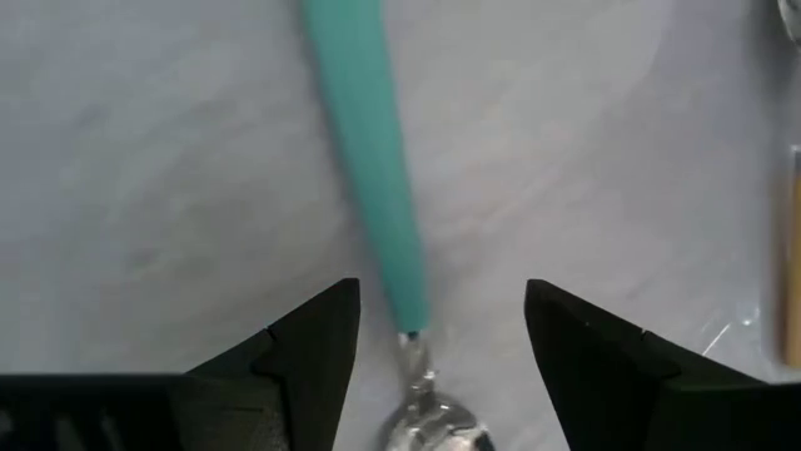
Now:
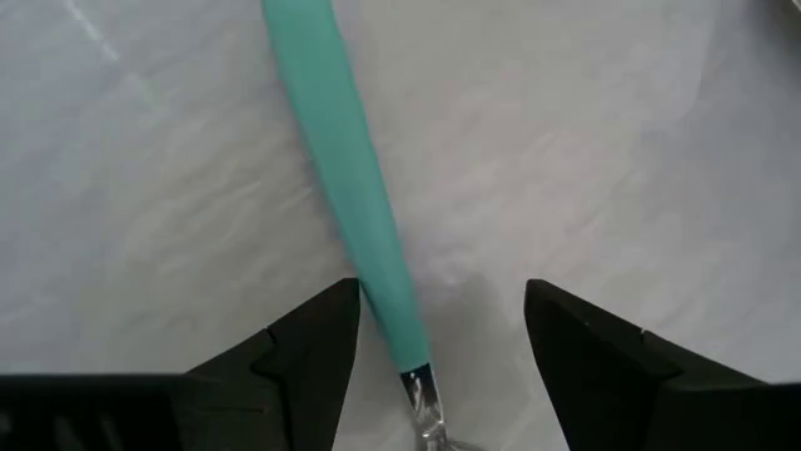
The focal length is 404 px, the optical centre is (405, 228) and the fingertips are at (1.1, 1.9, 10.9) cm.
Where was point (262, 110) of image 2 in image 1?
[278, 49]
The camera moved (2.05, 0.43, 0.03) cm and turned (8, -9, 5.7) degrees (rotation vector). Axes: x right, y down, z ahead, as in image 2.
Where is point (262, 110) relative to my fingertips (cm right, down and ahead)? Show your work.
In image 1: (278, 49)
Lens distortion: small
Without the rotation = (278, 49) rotated by (-8, 9, -5.7) degrees = (336, 127)
Shift in x = 336 - 262 = 74 px
Pixels from centre = 336 - 405 = -69 px
Depth = (focal length * move right - pixels from centre * move ahead) / shift = (404 * 2.05 - (-69) * 0.03) / 74 = (828.2 - (-2.07)) / 74 = 830.27 / 74 = 11.2 cm
Right of the camera = (x - centre x) * depth / focal length = (262 - 405) * 11.2 / 404 = -4.0 cm
Down from the camera = (y - centre y) * depth / focal length = (110 - 228) * 11.2 / 404 = -3.3 cm
From the fingertips = (right, down, depth) - fingertips = (-4.0, -3.3, 11.2) - (1.1, 1.9, 10.9) = (-5.1, -5.2, 0.3) cm
If I closed now, would that point be between the fingertips? no
